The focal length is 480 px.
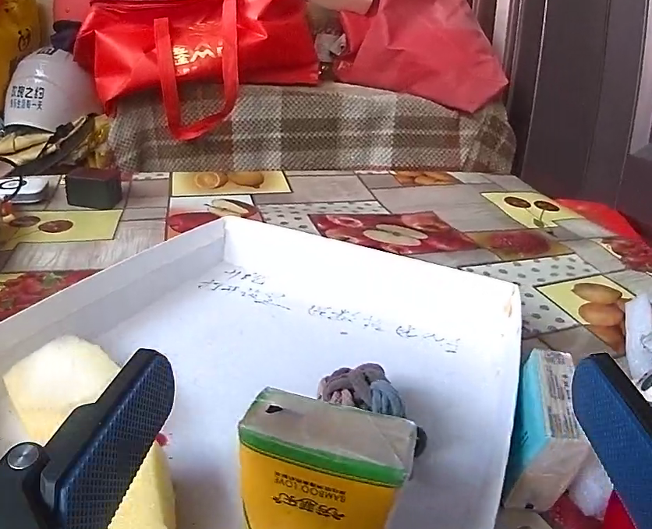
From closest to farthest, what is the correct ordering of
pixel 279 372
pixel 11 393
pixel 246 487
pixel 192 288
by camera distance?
pixel 246 487
pixel 11 393
pixel 279 372
pixel 192 288

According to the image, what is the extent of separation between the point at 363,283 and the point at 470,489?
19.0 cm

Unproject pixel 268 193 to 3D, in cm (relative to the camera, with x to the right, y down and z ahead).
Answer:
(-7.4, -9.0, 61.1)

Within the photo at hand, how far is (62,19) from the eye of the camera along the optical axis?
0.722m

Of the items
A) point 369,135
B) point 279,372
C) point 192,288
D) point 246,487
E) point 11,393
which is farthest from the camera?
point 369,135

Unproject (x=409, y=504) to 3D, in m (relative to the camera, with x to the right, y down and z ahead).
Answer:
(0.035, 0.110, 0.197)

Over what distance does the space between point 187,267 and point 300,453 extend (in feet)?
0.873

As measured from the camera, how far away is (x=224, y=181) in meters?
0.628

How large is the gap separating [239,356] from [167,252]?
0.107m

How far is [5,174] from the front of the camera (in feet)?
2.275

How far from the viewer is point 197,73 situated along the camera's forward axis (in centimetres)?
69.2

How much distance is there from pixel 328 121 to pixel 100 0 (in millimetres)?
458

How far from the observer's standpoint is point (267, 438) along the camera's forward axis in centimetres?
13.4

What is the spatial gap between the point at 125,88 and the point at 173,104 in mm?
86

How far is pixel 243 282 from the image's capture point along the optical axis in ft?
1.260

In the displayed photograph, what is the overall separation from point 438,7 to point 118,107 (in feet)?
1.922

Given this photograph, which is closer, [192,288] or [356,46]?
[192,288]

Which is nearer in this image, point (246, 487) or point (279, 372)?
point (246, 487)

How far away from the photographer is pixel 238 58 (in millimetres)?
694

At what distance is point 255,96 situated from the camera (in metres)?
0.753

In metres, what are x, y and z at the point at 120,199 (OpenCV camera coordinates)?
(-0.255, -0.076, 0.552)

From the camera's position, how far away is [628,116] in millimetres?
793

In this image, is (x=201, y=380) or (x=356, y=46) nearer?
(x=201, y=380)
